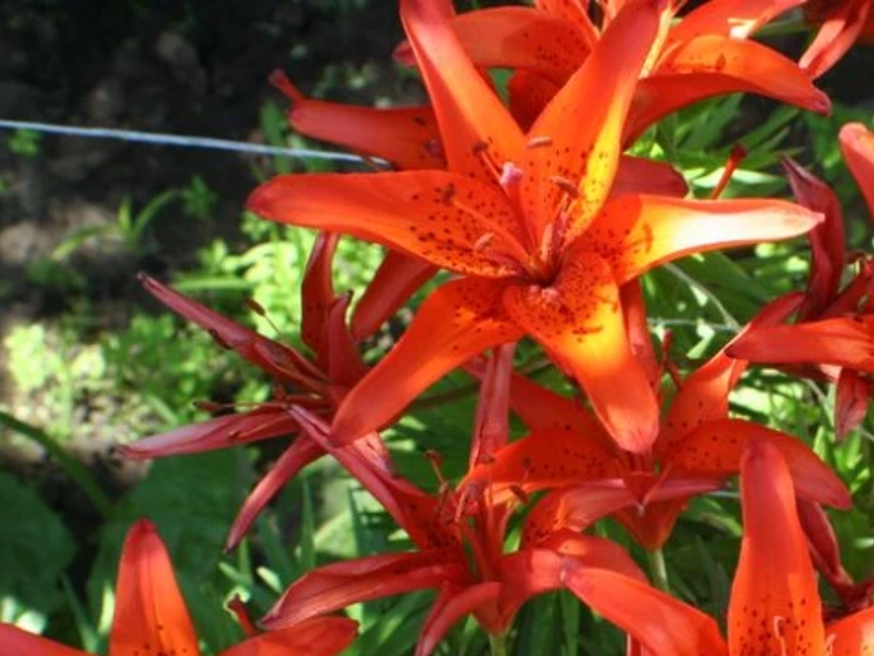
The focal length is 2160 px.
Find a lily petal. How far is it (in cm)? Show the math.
Position in the image: (402, 215)
Opposite edges: (255, 189), (523, 233)
Size in pixels = √((523 − 255)² + (233 − 189)²) = 272 px
True size ≈ 7.8 cm
Distance = focal length × true size ÷ size in pixels = 2160 × 7.8 ÷ 272 = 61.9 cm
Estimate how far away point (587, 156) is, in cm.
62.5
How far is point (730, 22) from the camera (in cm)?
65.8
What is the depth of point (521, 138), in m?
0.63
